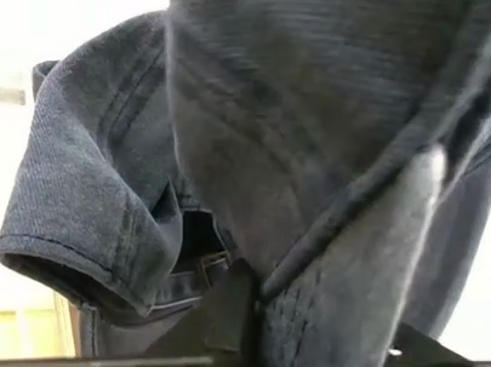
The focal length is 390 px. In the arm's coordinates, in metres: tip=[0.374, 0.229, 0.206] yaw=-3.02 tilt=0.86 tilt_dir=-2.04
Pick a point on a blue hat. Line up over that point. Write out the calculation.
Blue hat: pixel (338, 315)
Spot straight below the gripper: (103, 316)
Error right in the picture ≈ -0.020 m (measured in the arm's xy plane; from this camera angle, the point appears right of the landing spot)
Error up in the picture ≈ -0.013 m
Picture right, in the arm's axes = (cos(yaw), sin(yaw)) = (cos(-3.02), sin(-3.02)) = (-0.993, -0.121)
Picture up, in the arm's axes = (-sin(yaw), cos(yaw)) = (0.121, -0.993)
Move = error right × picture right + error up × picture up = -0.020 × (-0.993, -0.121) + (-0.013) × (0.121, -0.993) = (0.018, 0.015) m
New position = tip + move = (0.374, 0.229) + (0.018, 0.015) = (0.392, 0.244) m
Length of the move = √(0.018² + 0.015²) = 0.023 m
Lined up to begin with (within 0.02 m)? 0.023 ≥ 0.02, so no
